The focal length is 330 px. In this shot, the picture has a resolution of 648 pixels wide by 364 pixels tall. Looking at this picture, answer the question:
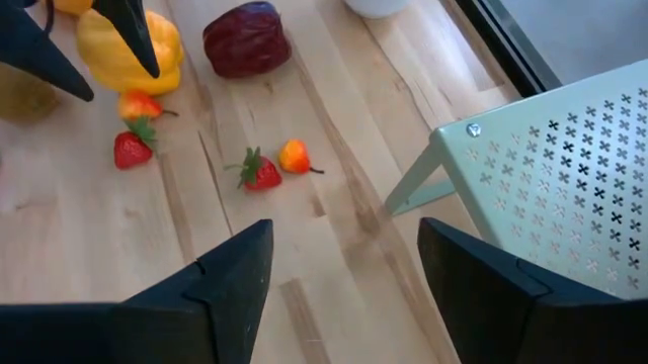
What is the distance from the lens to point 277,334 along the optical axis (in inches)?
10.61

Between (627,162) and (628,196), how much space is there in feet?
0.078

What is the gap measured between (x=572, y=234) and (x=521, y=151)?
0.053 m

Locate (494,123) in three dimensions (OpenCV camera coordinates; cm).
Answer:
(10.6, -3.5, 20.2)

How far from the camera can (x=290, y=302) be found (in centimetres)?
27.9

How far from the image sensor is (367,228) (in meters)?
0.310

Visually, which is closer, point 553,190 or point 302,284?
point 553,190

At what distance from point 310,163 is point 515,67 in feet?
0.899

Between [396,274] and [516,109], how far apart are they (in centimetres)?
16.7

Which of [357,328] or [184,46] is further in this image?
[184,46]

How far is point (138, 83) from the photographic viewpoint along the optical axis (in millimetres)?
302

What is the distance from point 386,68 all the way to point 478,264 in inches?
13.45

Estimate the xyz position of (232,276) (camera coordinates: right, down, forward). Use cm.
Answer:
(-2.0, 2.1, 7.1)

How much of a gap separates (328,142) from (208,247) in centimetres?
15.2

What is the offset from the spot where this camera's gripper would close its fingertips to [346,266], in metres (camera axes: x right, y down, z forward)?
(0.011, 0.058, 0.186)

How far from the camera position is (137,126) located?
29.5 centimetres

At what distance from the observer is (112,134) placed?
12.39 inches

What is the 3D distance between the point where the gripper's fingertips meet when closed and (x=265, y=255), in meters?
0.030

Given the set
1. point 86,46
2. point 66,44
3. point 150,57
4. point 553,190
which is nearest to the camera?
point 553,190

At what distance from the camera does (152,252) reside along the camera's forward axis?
0.924 ft

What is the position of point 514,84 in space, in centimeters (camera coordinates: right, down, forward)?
(22.9, -11.4, 39.0)

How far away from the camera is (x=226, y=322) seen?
0.068 m

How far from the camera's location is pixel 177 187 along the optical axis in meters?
0.304

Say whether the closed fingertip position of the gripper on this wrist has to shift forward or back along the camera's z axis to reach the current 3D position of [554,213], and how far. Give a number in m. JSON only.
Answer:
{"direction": "forward", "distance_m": 0.075}

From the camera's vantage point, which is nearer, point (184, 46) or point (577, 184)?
point (577, 184)

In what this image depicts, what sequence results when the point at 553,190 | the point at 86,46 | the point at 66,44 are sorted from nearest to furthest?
1. the point at 553,190
2. the point at 86,46
3. the point at 66,44

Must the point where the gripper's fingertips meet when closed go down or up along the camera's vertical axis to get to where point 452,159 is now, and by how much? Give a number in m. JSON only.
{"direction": "up", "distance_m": 0.031}
